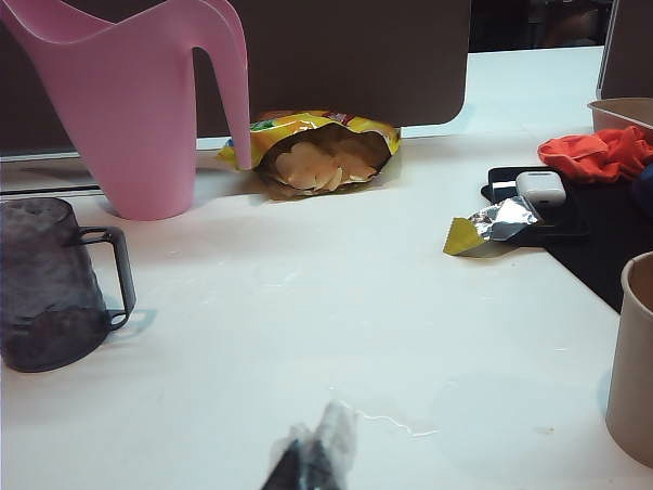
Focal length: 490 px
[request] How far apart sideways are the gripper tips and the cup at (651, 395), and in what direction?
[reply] Right by 147 millimeters.
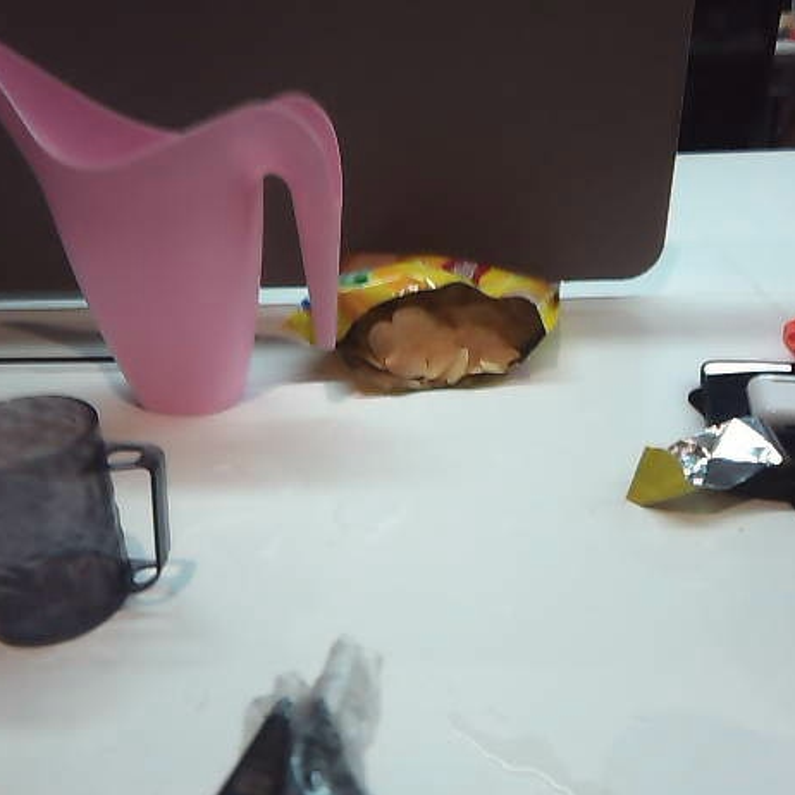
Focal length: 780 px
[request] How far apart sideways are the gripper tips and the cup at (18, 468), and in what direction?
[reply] Left by 147 millimeters.
